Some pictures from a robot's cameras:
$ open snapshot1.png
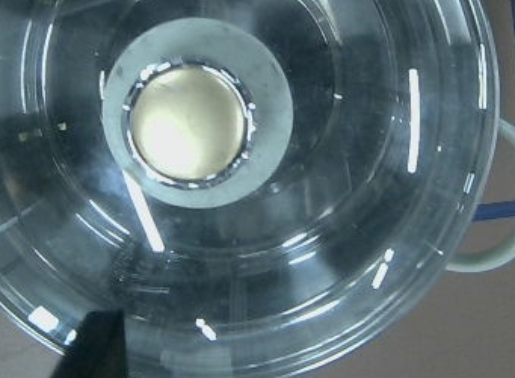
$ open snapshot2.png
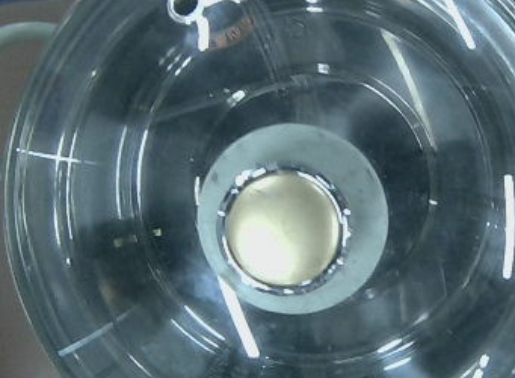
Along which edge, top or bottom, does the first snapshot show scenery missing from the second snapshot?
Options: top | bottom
bottom
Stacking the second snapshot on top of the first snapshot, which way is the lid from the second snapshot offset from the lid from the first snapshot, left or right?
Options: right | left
right
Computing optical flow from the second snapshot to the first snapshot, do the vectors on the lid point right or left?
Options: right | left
left
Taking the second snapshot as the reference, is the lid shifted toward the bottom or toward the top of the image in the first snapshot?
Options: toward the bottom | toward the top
toward the top
